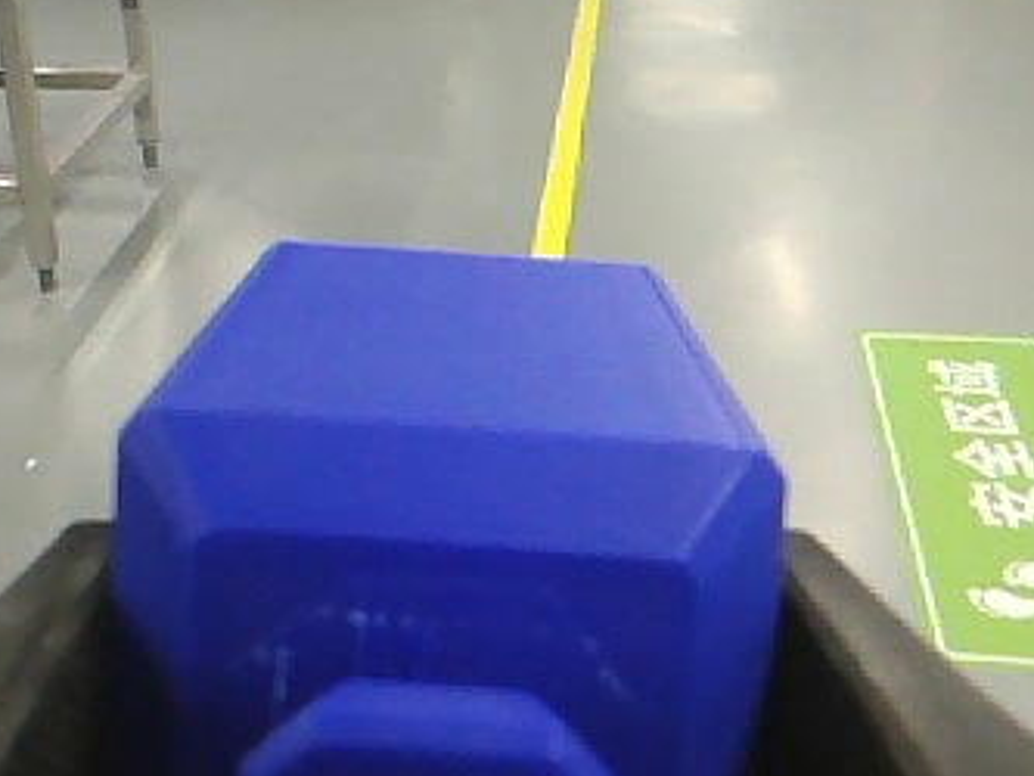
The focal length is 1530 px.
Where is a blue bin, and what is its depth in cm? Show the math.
Location: (451, 507)
Edge pixels: (135, 641), (768, 661)
Size in the image = √((768 − 135)² + (661 − 641)²) = 633 px
Actual size ≈ 4.2 cm
Distance from the camera = focal length × actual size / size in the image = 1530 × 4.2 / 633 = 10.2 cm
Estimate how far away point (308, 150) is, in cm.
306.2
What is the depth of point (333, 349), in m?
0.120
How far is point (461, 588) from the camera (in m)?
0.092
